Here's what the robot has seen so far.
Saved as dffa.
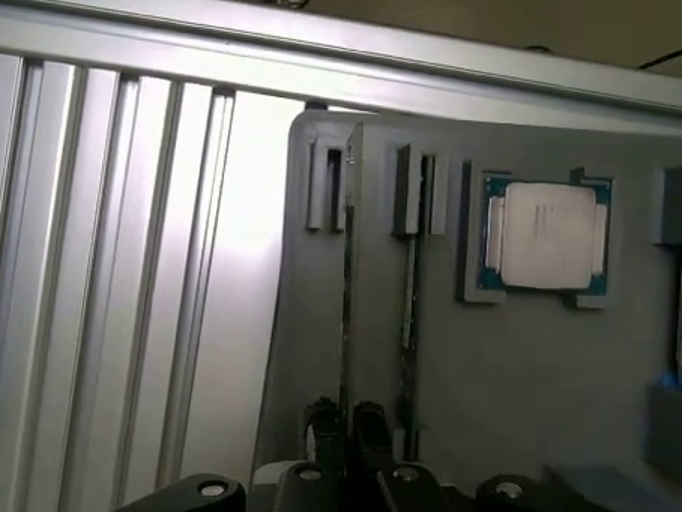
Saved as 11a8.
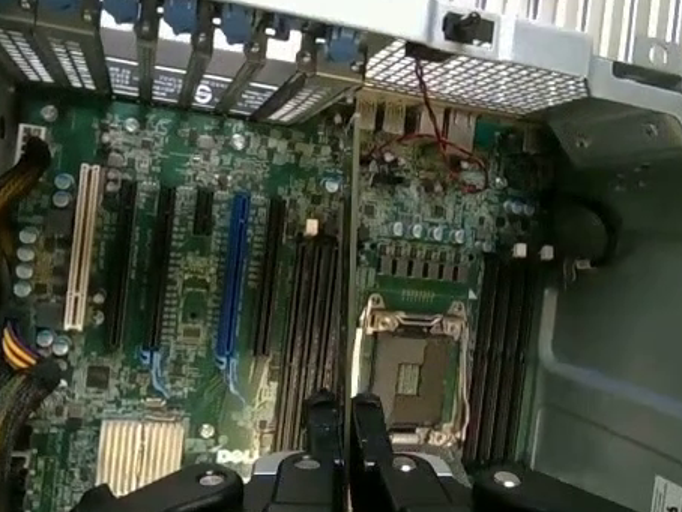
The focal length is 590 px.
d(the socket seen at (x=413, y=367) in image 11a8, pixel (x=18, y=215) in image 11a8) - 24.2cm.
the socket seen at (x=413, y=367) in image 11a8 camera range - 37.0cm.
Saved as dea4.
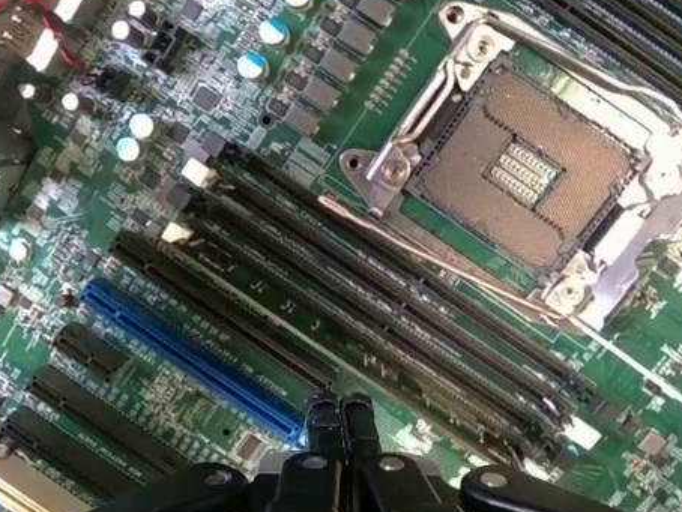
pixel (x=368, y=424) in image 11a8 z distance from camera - 13.7cm.
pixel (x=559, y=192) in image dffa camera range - 24.4cm.
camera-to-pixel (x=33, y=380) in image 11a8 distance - 23.6cm.
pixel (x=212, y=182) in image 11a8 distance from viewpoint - 32.6cm.
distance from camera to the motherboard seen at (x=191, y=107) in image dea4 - 19.6cm.
